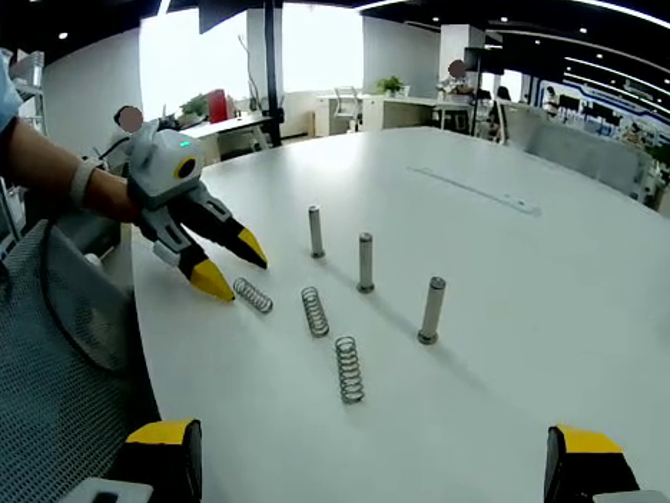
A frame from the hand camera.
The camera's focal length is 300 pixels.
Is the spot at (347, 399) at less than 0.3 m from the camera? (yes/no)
Yes.
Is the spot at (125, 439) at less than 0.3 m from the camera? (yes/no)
Yes.
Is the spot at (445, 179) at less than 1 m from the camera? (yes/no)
Yes.
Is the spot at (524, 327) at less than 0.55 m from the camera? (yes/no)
Yes.
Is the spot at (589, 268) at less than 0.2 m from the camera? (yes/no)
No.
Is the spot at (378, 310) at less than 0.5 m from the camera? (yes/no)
Yes.
